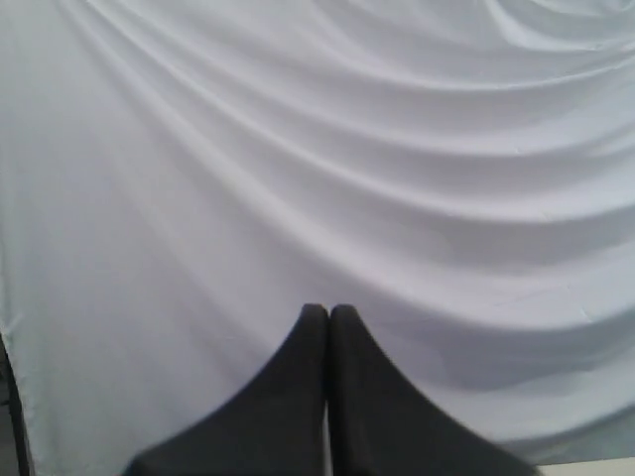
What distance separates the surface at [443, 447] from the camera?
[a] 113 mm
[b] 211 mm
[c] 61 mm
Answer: c
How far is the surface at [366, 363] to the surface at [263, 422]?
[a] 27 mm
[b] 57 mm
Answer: a
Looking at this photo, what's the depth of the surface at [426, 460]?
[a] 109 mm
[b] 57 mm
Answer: b
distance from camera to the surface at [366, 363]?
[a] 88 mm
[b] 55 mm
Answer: a
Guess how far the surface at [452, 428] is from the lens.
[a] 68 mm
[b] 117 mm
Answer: a
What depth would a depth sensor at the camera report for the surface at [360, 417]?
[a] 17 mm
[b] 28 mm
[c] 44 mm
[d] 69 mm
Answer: d
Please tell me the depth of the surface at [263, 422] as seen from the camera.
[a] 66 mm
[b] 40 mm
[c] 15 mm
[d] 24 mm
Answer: a
